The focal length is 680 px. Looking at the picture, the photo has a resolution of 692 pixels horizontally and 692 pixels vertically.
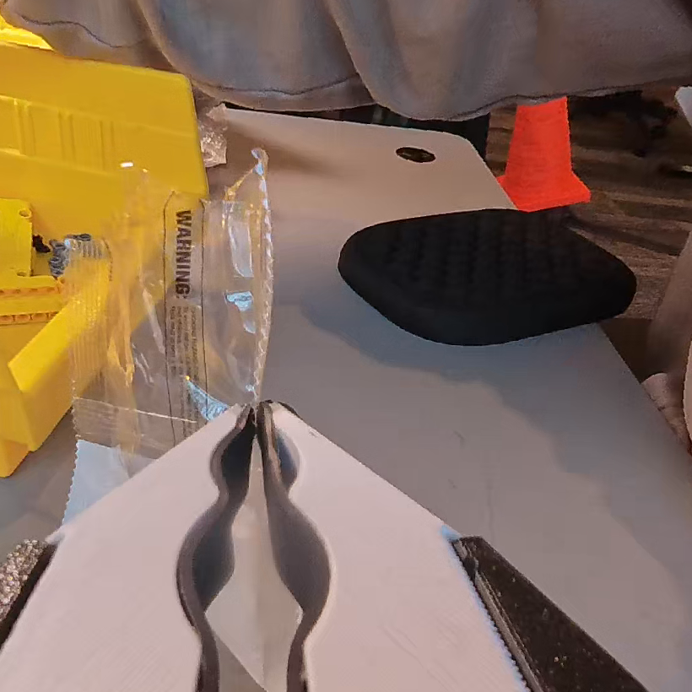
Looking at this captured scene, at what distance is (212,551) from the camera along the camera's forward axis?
0.09 m

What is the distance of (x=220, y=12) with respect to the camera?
343mm

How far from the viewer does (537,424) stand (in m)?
0.34

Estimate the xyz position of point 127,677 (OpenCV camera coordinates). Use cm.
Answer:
(-2.4, 3.7, 6.8)

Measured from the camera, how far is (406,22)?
347mm

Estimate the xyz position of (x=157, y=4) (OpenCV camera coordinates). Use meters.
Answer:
(-0.086, -0.143, 0.329)

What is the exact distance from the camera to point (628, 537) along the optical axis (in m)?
0.29

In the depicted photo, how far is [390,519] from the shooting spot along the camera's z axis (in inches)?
3.92

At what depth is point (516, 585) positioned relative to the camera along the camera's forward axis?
8.8 cm

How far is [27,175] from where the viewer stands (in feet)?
1.32

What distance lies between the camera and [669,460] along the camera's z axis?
33.9cm
